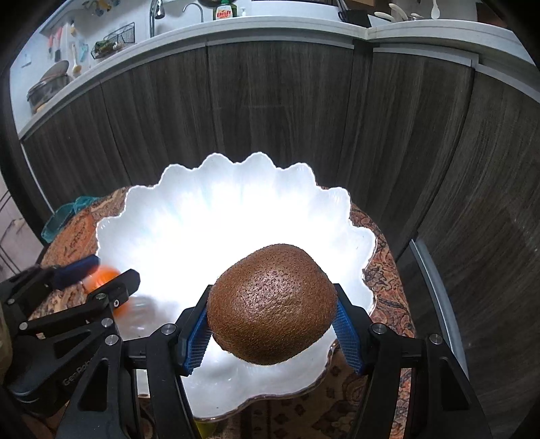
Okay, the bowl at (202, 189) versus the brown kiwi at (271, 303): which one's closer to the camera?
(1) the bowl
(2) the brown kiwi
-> 2
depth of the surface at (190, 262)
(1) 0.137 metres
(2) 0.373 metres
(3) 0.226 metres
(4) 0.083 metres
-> 3
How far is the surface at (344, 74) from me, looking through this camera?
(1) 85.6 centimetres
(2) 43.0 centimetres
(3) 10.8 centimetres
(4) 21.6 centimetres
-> 2
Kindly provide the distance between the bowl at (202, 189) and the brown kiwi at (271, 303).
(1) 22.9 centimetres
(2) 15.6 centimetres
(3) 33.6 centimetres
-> 1
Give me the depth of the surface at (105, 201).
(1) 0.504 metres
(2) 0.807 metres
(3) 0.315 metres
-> 3
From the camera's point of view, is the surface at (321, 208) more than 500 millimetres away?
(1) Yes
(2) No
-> 2
